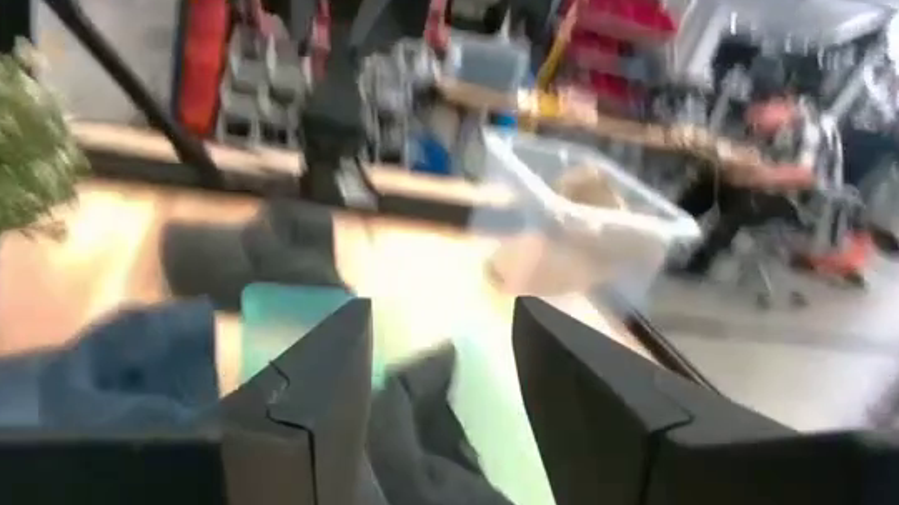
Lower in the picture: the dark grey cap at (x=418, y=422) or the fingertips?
the dark grey cap at (x=418, y=422)

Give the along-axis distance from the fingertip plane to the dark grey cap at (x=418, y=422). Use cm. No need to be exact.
21

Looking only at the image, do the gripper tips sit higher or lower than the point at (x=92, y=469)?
higher

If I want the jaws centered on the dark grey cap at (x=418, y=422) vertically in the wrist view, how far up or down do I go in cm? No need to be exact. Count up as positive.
-20

